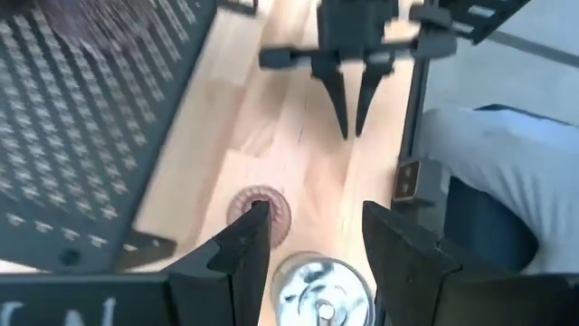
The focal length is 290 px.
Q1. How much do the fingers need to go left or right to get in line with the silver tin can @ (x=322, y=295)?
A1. right by 0.013 meters

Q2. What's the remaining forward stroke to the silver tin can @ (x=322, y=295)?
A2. around 0.077 meters

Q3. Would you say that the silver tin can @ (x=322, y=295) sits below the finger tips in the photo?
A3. yes

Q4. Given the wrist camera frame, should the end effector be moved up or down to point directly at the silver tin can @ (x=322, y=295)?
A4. down

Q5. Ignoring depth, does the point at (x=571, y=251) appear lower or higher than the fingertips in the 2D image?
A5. lower

